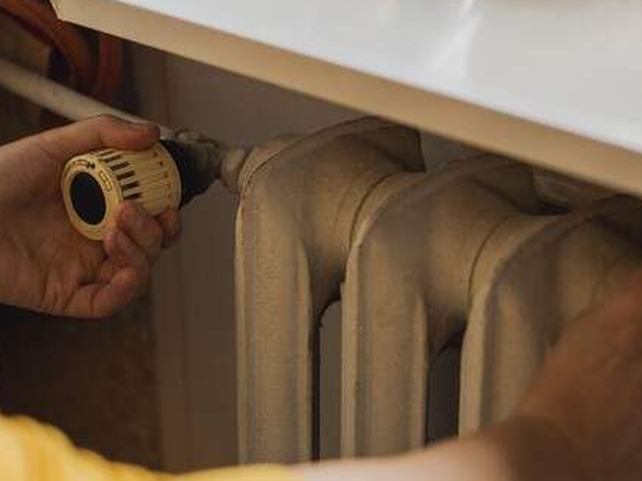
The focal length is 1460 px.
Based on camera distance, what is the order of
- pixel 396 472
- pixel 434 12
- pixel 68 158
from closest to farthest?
pixel 396 472 → pixel 434 12 → pixel 68 158

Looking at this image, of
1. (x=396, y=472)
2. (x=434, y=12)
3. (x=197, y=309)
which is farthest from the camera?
(x=197, y=309)

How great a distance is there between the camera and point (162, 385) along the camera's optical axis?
1273 mm

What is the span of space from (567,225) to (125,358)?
622mm

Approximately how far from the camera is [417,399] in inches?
31.7

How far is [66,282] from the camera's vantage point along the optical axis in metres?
0.94

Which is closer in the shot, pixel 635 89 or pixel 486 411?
pixel 635 89

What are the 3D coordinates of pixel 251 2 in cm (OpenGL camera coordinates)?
(-4, 12, -76)

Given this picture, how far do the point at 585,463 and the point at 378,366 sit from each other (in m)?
0.23

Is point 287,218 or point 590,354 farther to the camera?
point 287,218

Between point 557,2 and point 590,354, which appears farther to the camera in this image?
point 557,2

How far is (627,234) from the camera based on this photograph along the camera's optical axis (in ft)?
2.43

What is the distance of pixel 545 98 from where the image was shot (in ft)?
1.99

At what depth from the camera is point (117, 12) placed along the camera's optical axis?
781 mm

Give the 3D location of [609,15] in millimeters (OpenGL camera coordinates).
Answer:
(141, 109, -703)

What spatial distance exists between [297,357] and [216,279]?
0.37 meters

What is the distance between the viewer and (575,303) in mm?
716

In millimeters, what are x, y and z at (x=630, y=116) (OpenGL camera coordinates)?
(125, 50, -583)

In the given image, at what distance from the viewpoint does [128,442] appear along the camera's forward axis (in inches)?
51.5

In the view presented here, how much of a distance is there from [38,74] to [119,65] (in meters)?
0.06

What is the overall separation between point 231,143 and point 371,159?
0.32 meters

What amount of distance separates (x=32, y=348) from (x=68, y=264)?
345mm

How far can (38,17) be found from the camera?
101 cm
